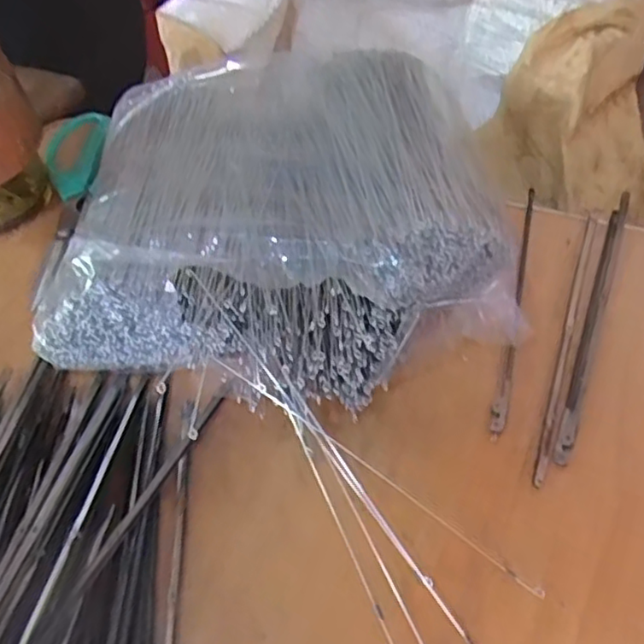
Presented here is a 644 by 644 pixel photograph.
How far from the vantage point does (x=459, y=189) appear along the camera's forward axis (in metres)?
0.306

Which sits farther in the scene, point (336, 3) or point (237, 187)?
point (336, 3)

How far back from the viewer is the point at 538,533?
0.261 meters

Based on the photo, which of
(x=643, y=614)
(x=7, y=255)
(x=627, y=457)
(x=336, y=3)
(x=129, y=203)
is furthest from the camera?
(x=336, y=3)

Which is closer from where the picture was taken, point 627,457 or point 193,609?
point 193,609

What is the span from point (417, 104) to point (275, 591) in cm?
26.1

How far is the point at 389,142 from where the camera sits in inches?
13.12

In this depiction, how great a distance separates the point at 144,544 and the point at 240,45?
36.6cm

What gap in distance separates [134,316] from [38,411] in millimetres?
76

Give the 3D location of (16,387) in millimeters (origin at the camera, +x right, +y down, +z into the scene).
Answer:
(-153, 33, 322)

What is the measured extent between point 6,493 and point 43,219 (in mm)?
200

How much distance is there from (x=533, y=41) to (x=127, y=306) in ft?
0.981

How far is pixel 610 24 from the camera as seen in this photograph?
38.5cm

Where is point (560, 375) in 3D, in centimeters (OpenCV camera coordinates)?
(11.2, 2.5, 30.2)

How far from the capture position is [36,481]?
28.8cm

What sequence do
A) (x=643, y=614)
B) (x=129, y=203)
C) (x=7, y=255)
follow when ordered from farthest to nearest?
(x=7, y=255) > (x=129, y=203) > (x=643, y=614)

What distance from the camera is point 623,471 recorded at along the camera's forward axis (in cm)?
27.6

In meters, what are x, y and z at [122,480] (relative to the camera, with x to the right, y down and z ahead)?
(-0.090, 0.072, 0.291)

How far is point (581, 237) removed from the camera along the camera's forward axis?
361 mm

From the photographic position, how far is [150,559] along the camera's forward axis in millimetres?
269

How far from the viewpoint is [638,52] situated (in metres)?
0.393

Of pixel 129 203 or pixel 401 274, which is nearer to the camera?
pixel 401 274

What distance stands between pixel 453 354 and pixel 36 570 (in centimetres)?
20.5
